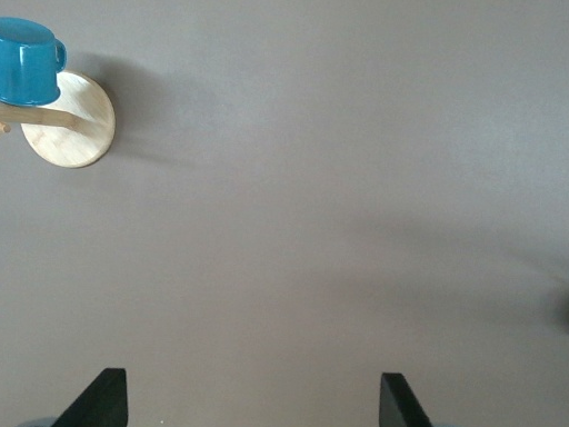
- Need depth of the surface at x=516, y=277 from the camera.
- 626 millimeters.
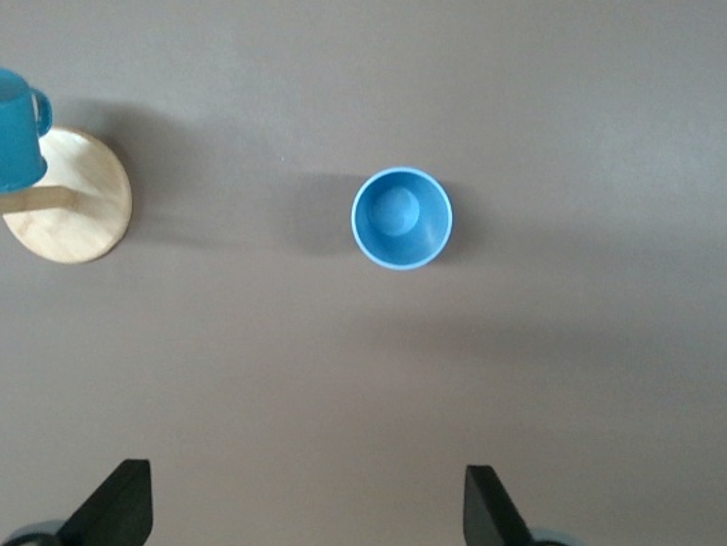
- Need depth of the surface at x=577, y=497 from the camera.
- 579 millimeters.
